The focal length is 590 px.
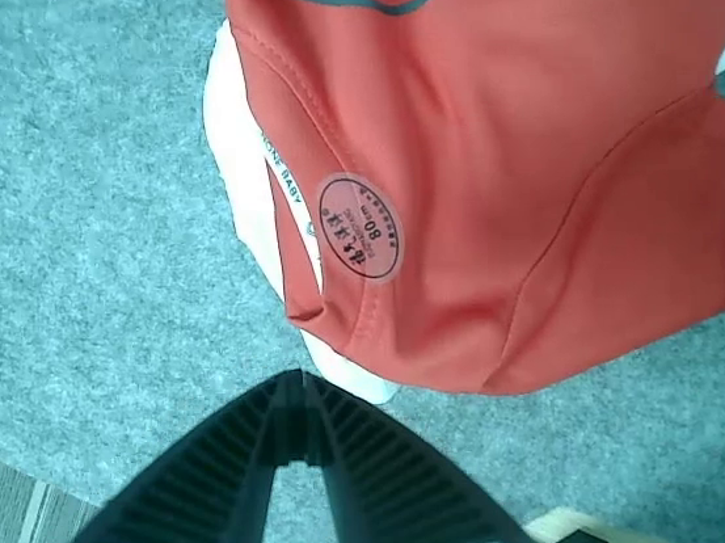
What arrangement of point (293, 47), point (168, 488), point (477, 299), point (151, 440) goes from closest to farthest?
1. point (168, 488)
2. point (293, 47)
3. point (477, 299)
4. point (151, 440)

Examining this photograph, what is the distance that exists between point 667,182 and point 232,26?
15.6cm

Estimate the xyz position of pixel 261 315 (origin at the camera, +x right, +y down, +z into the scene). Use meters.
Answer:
(-0.043, 0.019, 0.252)

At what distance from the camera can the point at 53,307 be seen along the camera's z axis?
26.5 centimetres

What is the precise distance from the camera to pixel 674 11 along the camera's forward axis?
0.599 feet

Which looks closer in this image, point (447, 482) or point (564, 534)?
point (447, 482)

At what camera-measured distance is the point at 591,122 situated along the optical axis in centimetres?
19.9

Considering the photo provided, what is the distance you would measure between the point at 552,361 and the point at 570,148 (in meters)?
0.075

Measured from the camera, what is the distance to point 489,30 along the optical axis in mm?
188

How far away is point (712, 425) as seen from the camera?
0.232 meters

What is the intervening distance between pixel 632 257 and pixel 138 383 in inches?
8.32

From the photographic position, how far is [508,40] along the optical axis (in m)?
0.187

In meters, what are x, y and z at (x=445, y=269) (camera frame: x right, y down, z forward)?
(0.028, -0.001, 0.203)

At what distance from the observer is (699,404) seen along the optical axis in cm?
23.2

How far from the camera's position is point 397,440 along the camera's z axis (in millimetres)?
103

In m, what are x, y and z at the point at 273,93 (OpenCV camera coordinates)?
(-0.028, -0.055, 0.184)

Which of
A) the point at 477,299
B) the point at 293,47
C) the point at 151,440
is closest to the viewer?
the point at 293,47

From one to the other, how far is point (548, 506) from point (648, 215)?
122mm

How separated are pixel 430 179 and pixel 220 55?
10.0 centimetres

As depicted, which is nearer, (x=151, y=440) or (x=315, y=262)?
(x=315, y=262)

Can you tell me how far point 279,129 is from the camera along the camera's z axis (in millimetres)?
185

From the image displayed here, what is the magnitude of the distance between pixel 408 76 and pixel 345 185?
0.042 m

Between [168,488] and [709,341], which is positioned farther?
[709,341]
